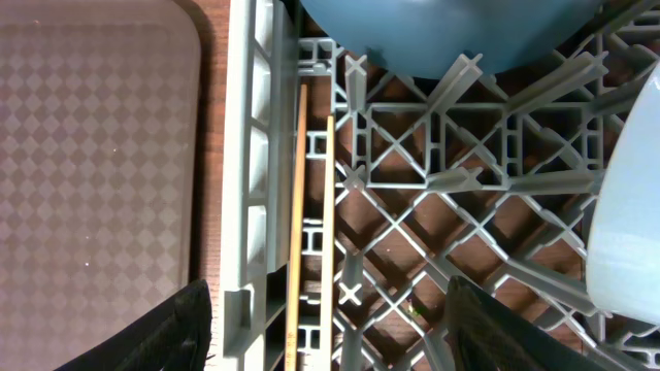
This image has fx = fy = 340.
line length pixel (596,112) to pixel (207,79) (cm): 27
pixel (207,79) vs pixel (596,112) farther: pixel (207,79)
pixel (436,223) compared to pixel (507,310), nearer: pixel (507,310)
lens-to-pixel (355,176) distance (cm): 23
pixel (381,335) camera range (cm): 23
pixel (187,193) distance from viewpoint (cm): 25
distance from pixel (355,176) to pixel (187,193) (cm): 13
